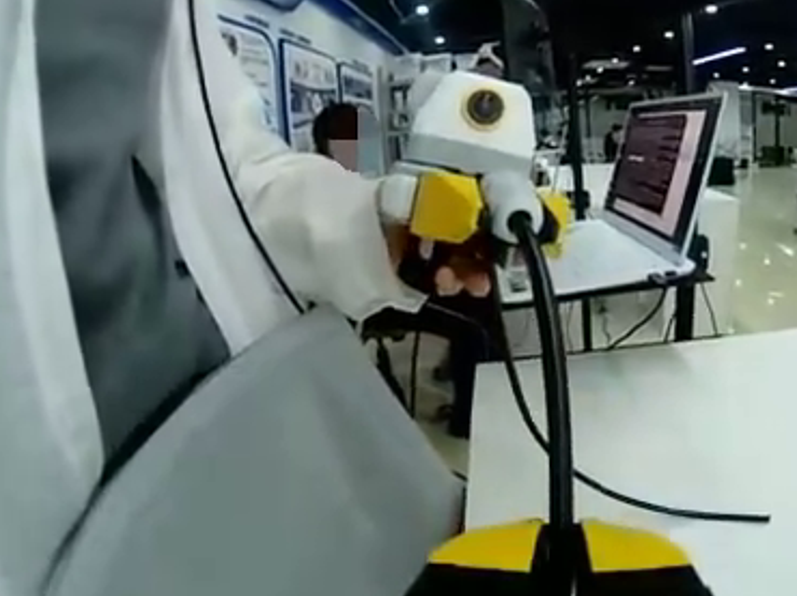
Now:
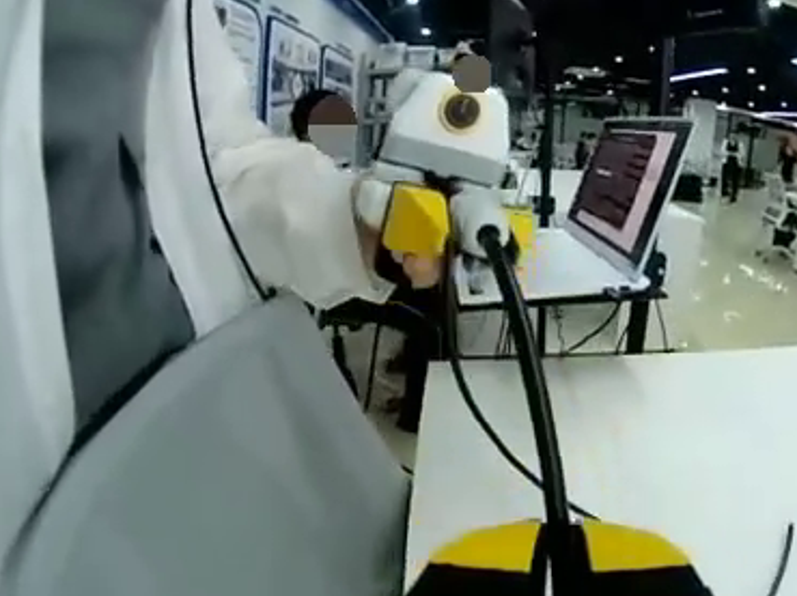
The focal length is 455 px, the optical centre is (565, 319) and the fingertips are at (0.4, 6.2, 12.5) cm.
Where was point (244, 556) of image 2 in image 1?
[292, 574]
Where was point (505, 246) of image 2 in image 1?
[538, 232]
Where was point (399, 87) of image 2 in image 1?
[419, 89]
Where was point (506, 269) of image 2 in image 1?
[536, 257]
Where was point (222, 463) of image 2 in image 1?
[265, 482]
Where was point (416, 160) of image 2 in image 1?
[442, 159]
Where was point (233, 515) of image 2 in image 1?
[279, 533]
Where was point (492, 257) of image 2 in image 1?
[523, 243]
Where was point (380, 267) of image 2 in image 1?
[407, 277]
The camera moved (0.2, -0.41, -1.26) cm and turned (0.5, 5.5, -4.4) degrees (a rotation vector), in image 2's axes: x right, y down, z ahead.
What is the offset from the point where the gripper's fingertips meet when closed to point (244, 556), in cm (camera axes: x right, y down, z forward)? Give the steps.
Match in image 1: (292, 574)
Lens distortion: too large to triangulate
Depth ≈ 21.6 cm
Right of the camera ≈ -21.4 cm
Down from the camera ≈ 15.8 cm
Offset = (right, down, depth) − fingertips = (-21.4, 15.8, 21.6) − (0.4, 6.2, 12.5) = (-21.8, 9.6, 9.1) cm
Between the fingers? no
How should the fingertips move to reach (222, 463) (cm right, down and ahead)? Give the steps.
Match in image 1: (265, 482)
Lens distortion: too large to triangulate
Depth ≈ 23.0 cm
Right of the camera ≈ -23.0 cm
Down from the camera ≈ 9.7 cm
Offset = (right, down, depth) − fingertips = (-23.0, 9.7, 23.0) − (0.4, 6.2, 12.5) = (-23.4, 3.5, 10.5) cm
Between the fingers? no
